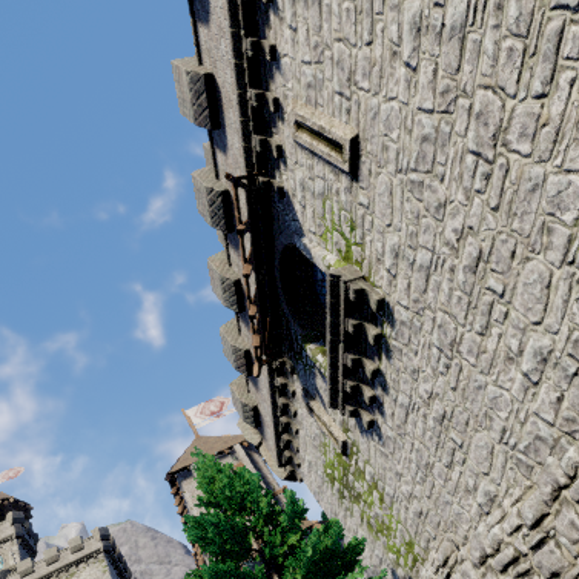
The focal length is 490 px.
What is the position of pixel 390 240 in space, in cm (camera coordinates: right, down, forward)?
(194, -89, 922)

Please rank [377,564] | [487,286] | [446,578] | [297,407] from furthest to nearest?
[297,407] → [377,564] → [446,578] → [487,286]

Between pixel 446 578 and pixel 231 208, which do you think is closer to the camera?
pixel 446 578

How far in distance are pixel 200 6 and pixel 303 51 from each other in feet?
14.2

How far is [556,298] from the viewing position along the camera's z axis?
6.06m

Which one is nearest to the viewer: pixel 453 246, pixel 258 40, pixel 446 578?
pixel 453 246

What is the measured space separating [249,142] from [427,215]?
6.44 m

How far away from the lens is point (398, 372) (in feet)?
33.5

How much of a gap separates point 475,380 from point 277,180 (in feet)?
24.6

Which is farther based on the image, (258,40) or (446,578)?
(258,40)

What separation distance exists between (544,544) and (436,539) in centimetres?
437

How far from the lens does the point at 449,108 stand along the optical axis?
7.08 meters

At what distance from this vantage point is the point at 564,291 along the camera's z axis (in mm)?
5922

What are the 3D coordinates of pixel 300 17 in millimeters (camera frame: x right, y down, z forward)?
(313, -4993, 10076)

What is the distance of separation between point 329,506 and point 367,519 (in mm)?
3210

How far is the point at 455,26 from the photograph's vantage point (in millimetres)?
6653

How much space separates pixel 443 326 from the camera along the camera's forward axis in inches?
331

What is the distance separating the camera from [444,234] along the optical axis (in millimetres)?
7797

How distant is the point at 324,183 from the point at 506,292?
521 centimetres

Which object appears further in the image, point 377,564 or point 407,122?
point 377,564

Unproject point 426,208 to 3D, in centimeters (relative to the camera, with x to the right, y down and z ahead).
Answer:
(228, -131, 806)

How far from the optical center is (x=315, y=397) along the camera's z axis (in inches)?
596

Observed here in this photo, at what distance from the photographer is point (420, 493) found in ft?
35.4
